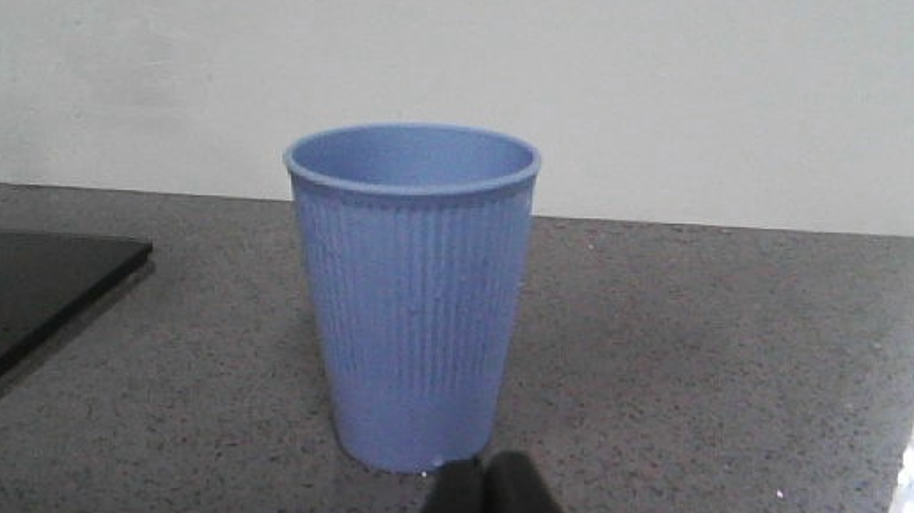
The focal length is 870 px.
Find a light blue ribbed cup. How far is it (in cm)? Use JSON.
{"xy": [410, 210], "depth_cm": 24.1}
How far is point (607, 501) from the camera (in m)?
0.287
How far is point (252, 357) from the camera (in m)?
0.374
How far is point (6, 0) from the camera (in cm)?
54.2
